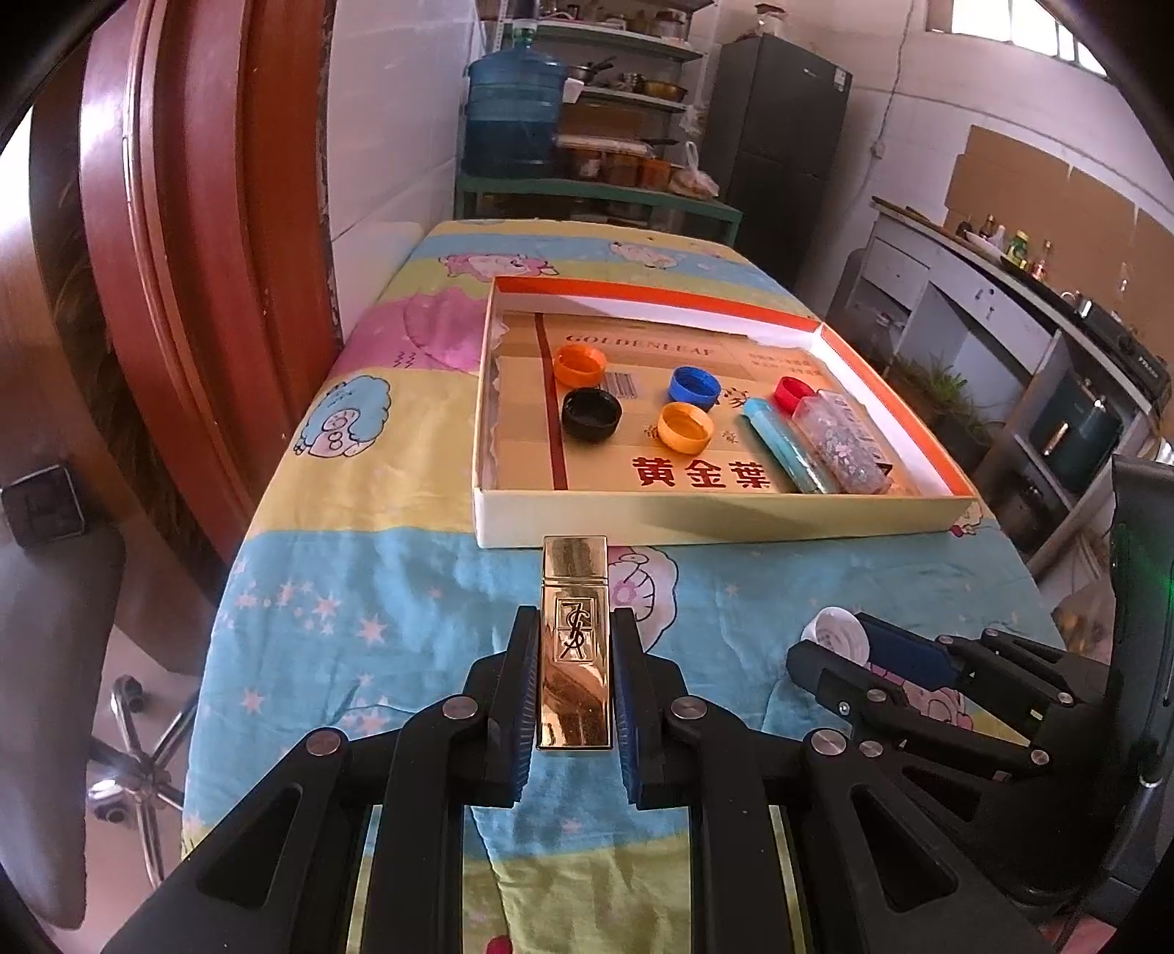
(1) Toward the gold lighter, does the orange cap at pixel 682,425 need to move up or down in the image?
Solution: Down.
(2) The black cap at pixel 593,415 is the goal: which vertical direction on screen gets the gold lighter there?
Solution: Up.
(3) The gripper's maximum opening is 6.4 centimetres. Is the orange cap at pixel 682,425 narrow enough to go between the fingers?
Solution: Yes.
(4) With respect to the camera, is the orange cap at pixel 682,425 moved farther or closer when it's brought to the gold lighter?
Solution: Closer.
